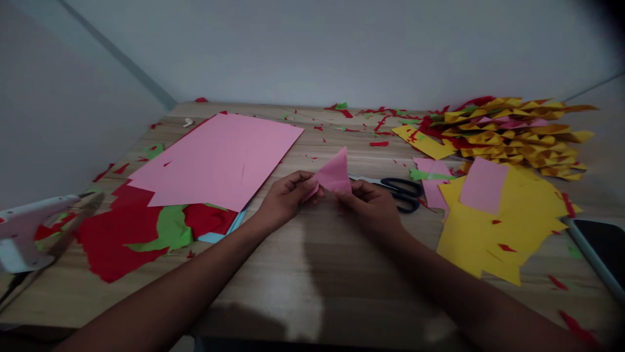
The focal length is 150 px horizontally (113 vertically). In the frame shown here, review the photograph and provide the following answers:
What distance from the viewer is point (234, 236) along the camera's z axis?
0.619 feet

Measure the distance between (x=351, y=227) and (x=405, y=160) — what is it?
22.6 centimetres

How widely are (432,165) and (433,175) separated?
0.137ft

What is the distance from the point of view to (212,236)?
24.4cm

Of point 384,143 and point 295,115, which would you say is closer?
point 384,143

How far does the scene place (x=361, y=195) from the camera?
9.53 inches

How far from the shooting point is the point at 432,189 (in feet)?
0.966

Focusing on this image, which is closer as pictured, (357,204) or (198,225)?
(357,204)

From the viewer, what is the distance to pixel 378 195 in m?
0.217

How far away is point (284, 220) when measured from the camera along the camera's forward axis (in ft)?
0.691

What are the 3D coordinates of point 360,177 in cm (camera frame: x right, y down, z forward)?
(9.6, 0.8, 30.2)

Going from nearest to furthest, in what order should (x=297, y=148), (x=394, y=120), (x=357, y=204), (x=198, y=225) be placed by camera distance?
(x=357, y=204) < (x=198, y=225) < (x=297, y=148) < (x=394, y=120)

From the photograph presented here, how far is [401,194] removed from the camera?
11.11 inches

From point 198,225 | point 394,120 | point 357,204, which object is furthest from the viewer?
point 394,120

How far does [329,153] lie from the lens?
0.347 meters

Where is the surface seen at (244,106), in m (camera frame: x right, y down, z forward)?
(-0.201, -0.267, 0.452)

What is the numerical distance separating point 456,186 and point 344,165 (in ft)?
0.854

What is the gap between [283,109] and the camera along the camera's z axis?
438 mm

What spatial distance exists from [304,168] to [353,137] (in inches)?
6.65

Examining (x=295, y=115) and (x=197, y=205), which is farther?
(x=295, y=115)

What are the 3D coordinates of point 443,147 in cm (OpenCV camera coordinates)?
(31.0, -8.3, 36.1)

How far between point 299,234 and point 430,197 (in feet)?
0.839

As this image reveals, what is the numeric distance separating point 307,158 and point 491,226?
361mm
